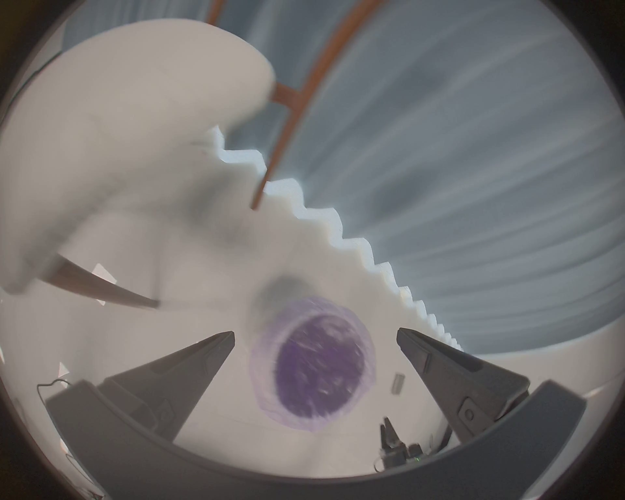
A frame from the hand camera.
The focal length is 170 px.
which farther pixel x=301, y=210 vs pixel x=256, y=280:
Pixel x=301, y=210
pixel x=279, y=165 z distance from camera:
20.3 inches
more distant: pixel x=396, y=303 or pixel x=331, y=278:
Pixel x=396, y=303
Euclidean pixel x=256, y=280–pixel x=331, y=278:
11.3 inches
depth to pixel x=260, y=118:
16.9 inches
